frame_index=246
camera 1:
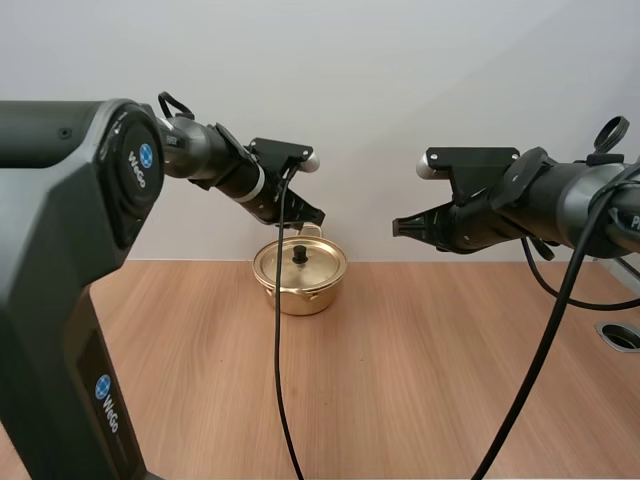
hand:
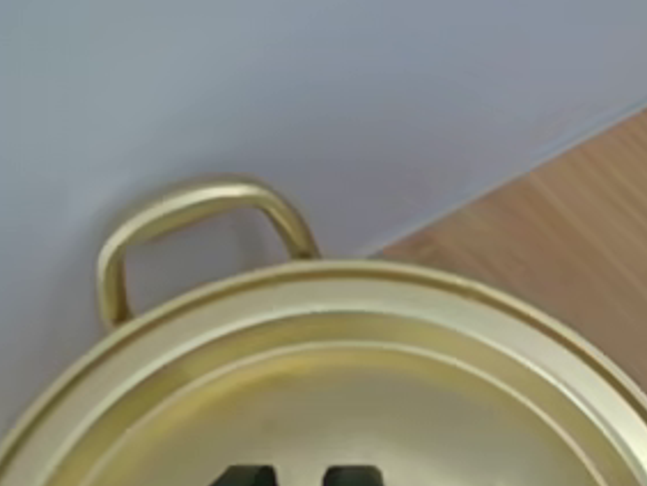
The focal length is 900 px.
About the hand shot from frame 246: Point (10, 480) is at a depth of 20 cm.
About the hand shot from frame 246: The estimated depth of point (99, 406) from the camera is 20 cm.
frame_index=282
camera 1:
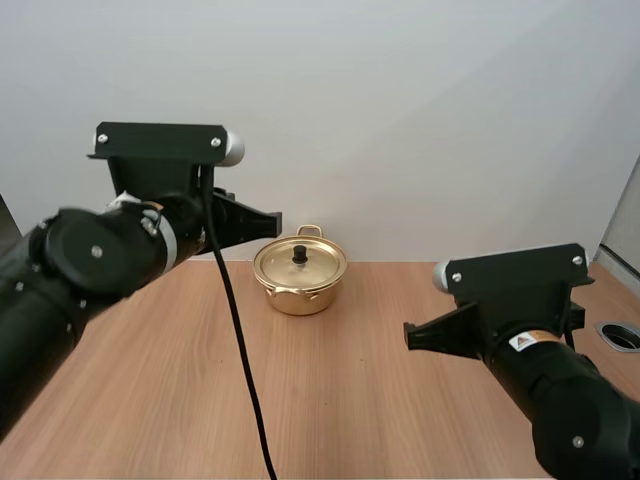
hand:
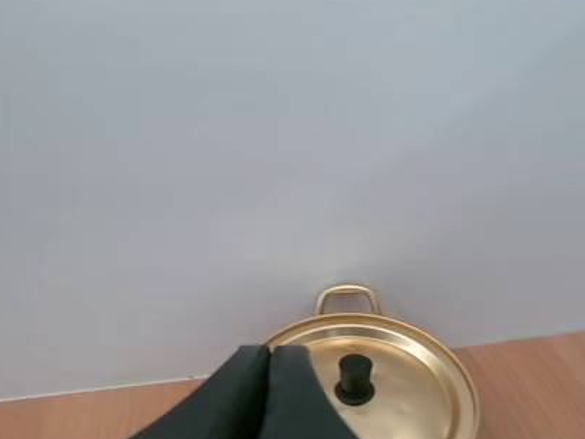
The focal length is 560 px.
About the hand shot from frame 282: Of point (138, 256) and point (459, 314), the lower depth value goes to point (138, 256).
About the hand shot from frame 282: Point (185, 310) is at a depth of 46 cm.
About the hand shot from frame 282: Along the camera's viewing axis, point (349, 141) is 41 cm out.
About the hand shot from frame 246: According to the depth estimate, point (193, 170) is 22 cm from the camera.
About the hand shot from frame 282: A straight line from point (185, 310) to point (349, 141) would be 19 cm long.
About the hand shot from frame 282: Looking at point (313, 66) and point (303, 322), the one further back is point (303, 322).
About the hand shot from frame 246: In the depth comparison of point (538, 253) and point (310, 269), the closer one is point (310, 269).
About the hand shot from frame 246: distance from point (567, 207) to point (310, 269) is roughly 14 cm
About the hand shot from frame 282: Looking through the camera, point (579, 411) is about 45 cm away.
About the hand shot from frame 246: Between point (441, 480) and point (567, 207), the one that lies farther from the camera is point (567, 207).
